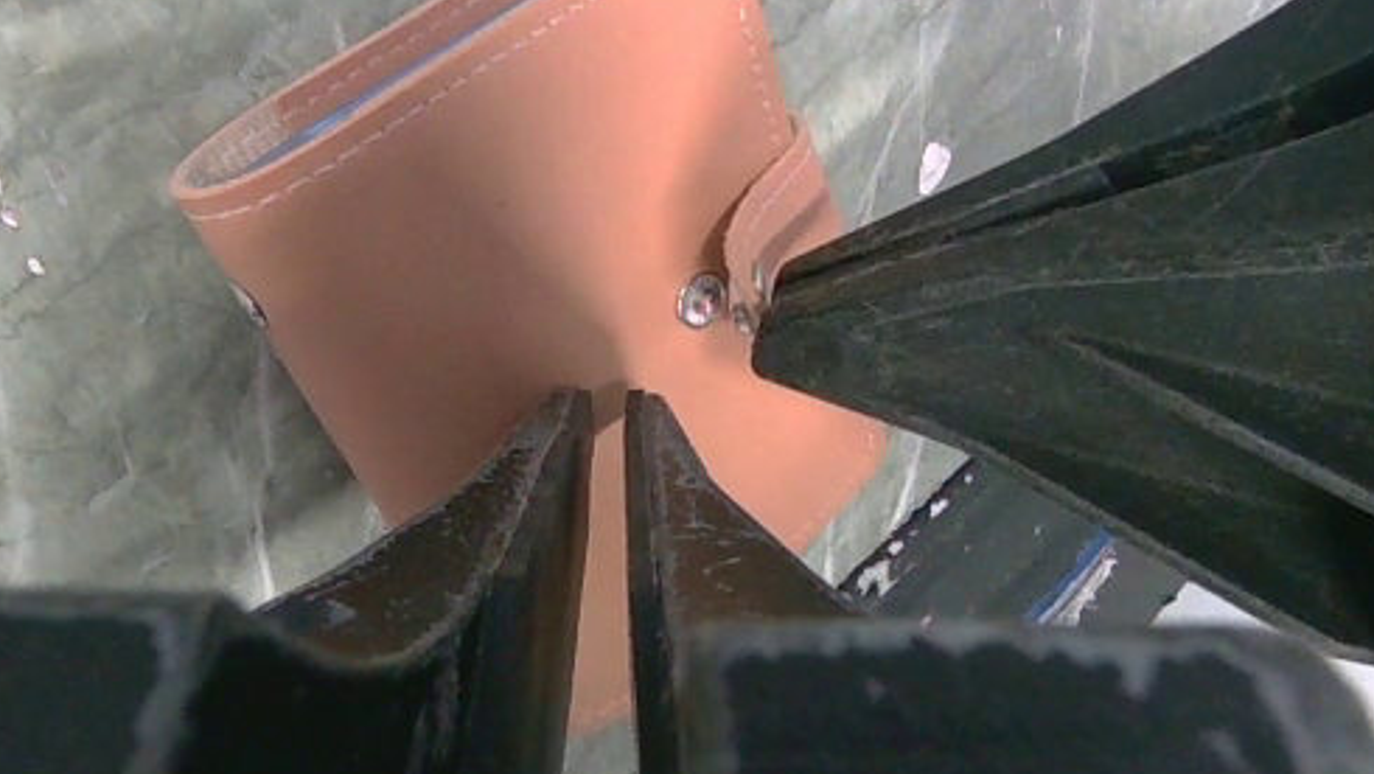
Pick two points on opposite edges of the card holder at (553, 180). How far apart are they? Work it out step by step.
Real size ≈ 7.9 cm
Edges: (351, 467), (818, 162)
Apparent size = √((818 − 351)² + (467 − 162)²) = 558 px
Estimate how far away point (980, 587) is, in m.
0.261
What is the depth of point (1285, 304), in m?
0.109
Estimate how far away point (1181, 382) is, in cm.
11.7
